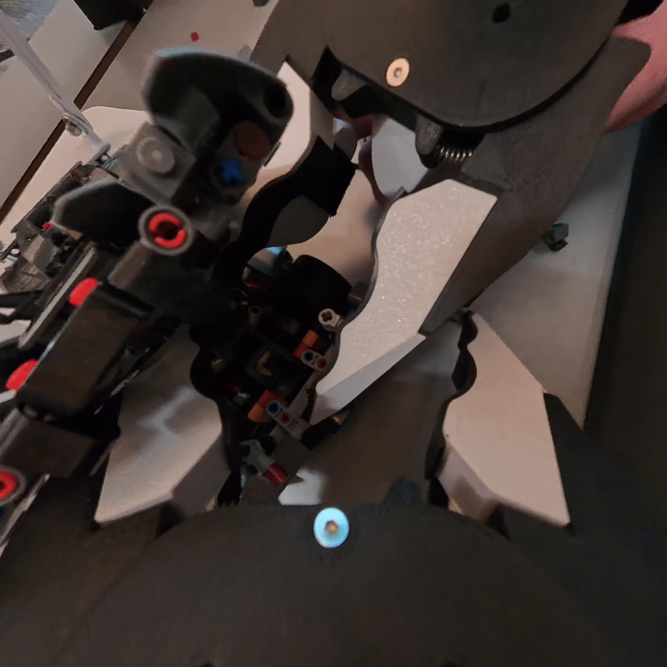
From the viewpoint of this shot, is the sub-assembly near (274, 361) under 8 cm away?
no
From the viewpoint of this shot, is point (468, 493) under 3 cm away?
no
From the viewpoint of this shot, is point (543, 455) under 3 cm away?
no
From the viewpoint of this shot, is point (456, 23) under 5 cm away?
no
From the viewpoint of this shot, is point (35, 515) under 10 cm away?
yes
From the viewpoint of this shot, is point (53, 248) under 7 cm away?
no
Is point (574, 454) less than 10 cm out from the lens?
yes
